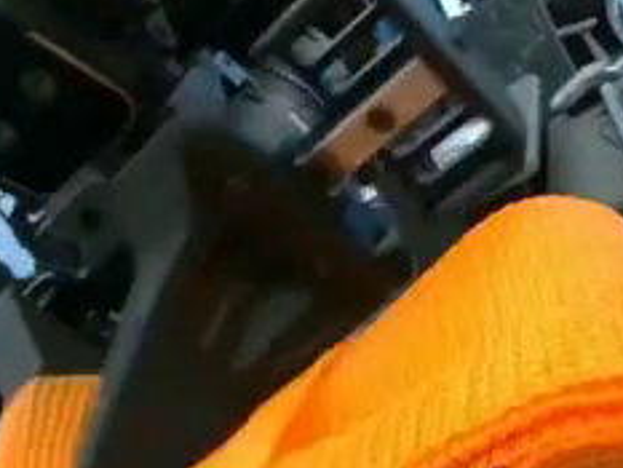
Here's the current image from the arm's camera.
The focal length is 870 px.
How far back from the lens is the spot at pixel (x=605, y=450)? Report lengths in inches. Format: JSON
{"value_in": 3.4}
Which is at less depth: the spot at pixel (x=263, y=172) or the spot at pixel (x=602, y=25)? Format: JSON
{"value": "spot at pixel (x=263, y=172)"}
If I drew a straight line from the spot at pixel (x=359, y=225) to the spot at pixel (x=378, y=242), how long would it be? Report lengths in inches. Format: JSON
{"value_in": 0.2}
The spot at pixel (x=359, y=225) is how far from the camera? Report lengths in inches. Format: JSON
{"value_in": 7.7}
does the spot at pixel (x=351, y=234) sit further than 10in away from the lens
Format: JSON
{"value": false}
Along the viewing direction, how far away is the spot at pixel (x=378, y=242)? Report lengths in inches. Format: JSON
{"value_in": 7.7}
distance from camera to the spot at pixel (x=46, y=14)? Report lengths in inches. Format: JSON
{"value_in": 8.3}
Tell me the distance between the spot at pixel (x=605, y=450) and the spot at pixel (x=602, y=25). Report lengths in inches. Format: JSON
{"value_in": 151.0}
